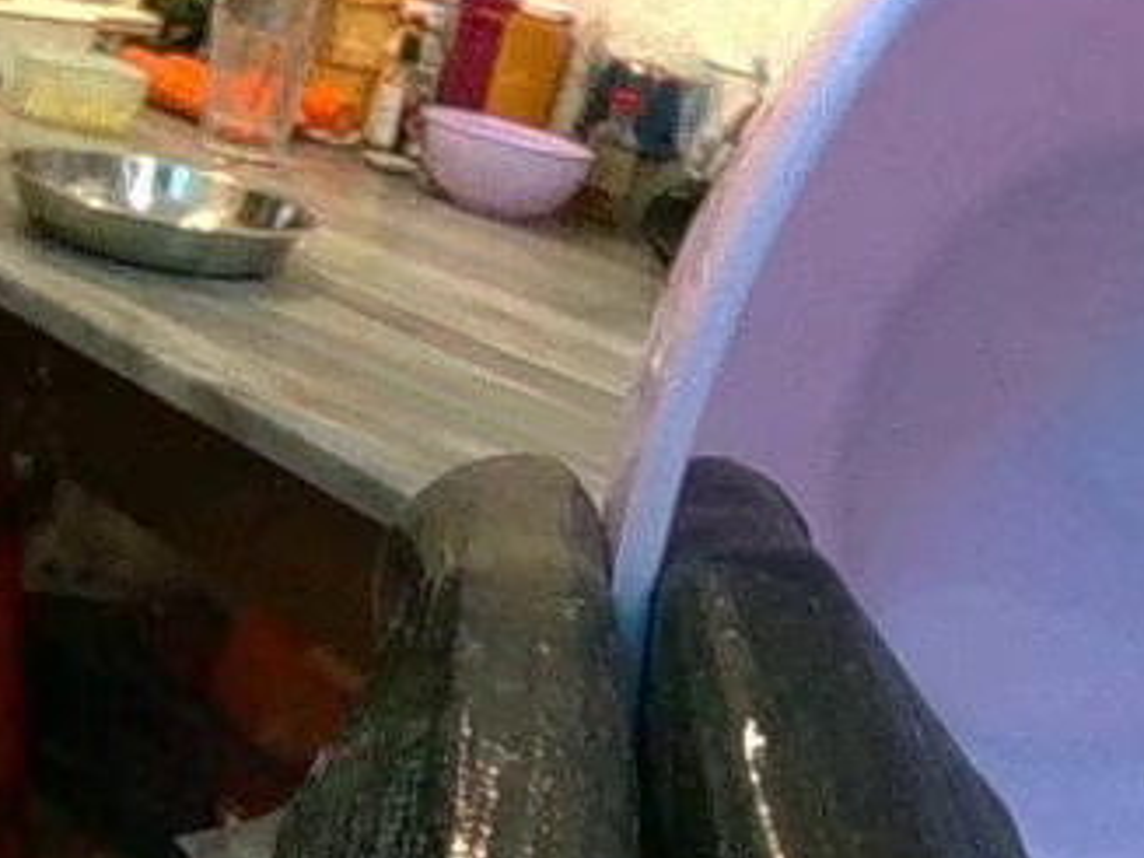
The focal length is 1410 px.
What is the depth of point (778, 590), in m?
0.074
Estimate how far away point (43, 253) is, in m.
0.657
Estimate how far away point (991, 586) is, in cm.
13.2
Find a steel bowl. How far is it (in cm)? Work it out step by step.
Location: (222, 236)
Edge pixels: (17, 179), (293, 244)
Size in the image = √((293 − 17)² + (244 − 179)²) = 284 px
Actual size ≈ 13.3 cm
Depth = focal length × actual size ÷ size in the image = 1410 × 13.3 ÷ 284 = 66.0 cm
